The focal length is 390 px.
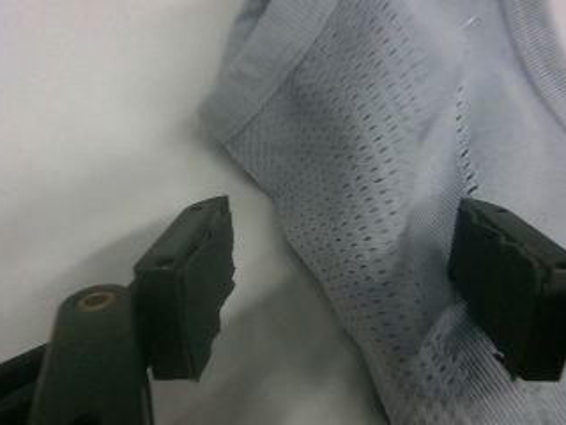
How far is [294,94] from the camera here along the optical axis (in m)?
0.113

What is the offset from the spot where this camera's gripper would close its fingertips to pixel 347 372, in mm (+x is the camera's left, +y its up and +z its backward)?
(-4, -44, -9)

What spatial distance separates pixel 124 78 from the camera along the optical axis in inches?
5.47

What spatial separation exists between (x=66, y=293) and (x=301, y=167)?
7.6 centimetres

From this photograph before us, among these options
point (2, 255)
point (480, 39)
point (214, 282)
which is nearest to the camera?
point (214, 282)

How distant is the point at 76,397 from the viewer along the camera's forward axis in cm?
5.0

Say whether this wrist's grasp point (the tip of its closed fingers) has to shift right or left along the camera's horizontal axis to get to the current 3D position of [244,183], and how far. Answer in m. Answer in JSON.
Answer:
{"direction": "left", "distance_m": 0.030}

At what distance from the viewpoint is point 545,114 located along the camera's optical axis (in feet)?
0.577

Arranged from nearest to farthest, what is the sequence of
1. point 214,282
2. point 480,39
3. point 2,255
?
point 214,282 → point 2,255 → point 480,39

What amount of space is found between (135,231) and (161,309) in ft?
0.190

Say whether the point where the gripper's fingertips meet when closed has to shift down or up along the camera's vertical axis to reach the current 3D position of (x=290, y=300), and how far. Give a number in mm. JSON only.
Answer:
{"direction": "down", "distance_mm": 21}

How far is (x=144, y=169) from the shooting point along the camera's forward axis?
12.9 cm

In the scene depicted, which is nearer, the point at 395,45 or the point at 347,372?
the point at 395,45

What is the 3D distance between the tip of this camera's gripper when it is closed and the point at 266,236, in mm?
29

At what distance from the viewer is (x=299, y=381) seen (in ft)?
0.386

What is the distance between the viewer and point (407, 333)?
9.3 centimetres

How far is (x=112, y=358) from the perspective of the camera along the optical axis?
2.21 inches

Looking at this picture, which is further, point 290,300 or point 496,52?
point 496,52

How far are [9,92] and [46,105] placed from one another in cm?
1.1

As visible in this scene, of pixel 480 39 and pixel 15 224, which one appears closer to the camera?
pixel 15 224

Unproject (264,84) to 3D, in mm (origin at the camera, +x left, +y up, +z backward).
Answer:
(5, 34, -102)

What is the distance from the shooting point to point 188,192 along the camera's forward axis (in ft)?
0.427

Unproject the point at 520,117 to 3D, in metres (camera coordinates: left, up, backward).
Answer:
(-0.110, 0.044, -0.170)

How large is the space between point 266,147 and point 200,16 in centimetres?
7.3

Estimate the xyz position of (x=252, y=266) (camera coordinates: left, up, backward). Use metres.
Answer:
(0.010, -0.018, -0.126)

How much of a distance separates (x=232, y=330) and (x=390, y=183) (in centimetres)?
6.5

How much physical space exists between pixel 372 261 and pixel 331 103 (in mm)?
47
